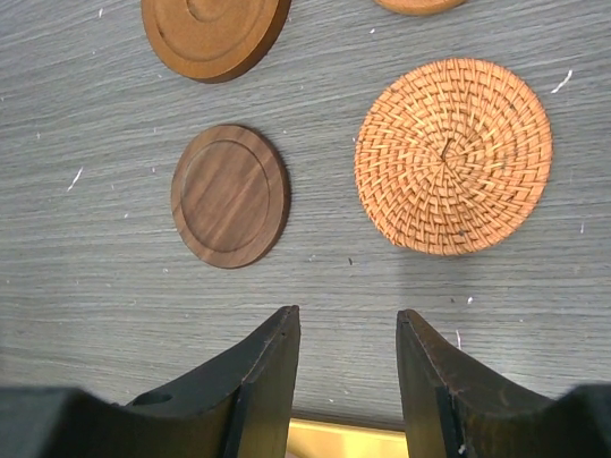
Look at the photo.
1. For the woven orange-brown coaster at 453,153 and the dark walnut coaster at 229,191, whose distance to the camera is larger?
the dark walnut coaster
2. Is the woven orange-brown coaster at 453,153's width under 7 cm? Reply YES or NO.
NO
